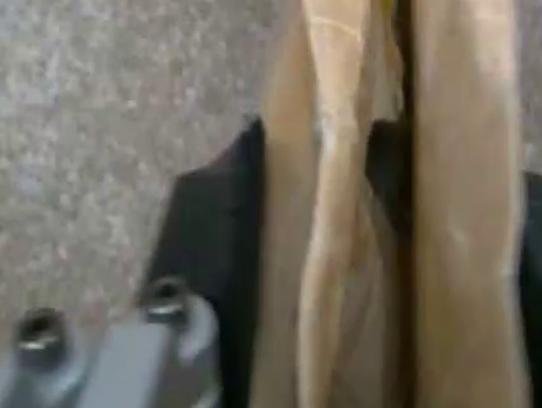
Tell me the distance from the camera to the spot at pixel (511, 298).
=> The camera is 9.8cm from the spot at pixel (511, 298).
Tell me the distance from the camera to the spot at pixel (205, 374).
=> The camera is 8.5cm from the spot at pixel (205, 374).
Tell me the distance from the camera to the spot at pixel (155, 34).
=> The camera is 17.5cm from the spot at pixel (155, 34).
Tell me the distance from the camera to the spot at pixel (203, 67).
=> The camera is 17.3cm from the spot at pixel (203, 67).
Tell me the distance from the camera to the spot at pixel (74, 374).
=> The camera is 7.9cm from the spot at pixel (74, 374).
Tell me the distance from the camera to the spot at pixel (100, 17).
=> The camera is 17.5cm from the spot at pixel (100, 17).
